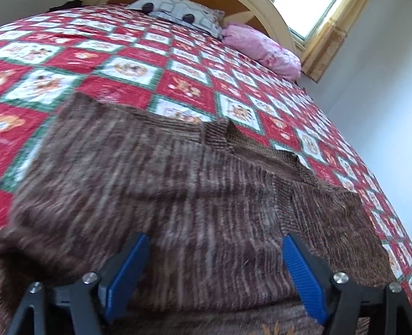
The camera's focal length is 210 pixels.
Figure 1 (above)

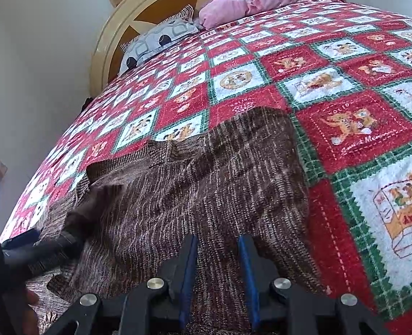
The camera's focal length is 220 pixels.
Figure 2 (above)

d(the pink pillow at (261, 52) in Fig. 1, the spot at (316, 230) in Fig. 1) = 122.3cm
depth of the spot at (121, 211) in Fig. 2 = 19.7cm
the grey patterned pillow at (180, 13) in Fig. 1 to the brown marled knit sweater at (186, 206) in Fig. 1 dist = 130.5cm
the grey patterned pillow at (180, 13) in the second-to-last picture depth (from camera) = 101.4cm
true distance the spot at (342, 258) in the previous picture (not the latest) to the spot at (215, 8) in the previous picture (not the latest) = 164.4cm
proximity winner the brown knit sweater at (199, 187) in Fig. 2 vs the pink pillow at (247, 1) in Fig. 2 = The brown knit sweater
